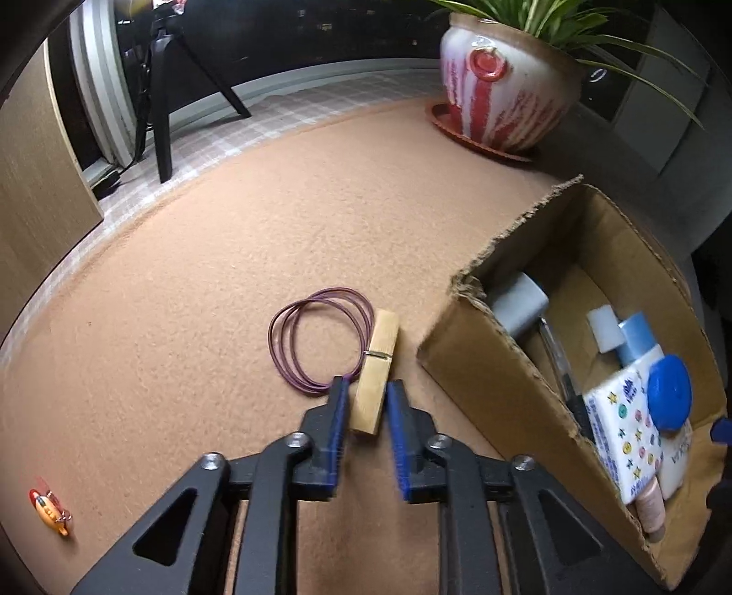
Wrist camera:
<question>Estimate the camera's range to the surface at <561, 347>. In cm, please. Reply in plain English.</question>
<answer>From where the picture was taken, the surface at <561, 347> is about 14.7 cm away.</answer>
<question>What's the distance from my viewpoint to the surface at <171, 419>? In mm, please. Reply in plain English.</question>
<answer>In this image, the depth of the surface at <171, 419> is roughly 118 mm.</answer>
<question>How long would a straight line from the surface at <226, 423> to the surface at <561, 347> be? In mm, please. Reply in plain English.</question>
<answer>The Euclidean distance from the surface at <226, 423> to the surface at <561, 347> measures 198 mm.</answer>
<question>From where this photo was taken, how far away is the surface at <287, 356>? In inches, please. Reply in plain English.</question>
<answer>The distance between the lens and the surface at <287, 356> is 5.7 in.</answer>
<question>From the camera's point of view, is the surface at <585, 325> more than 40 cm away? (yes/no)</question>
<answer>No.</answer>
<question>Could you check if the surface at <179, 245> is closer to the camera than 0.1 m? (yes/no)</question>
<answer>No.</answer>
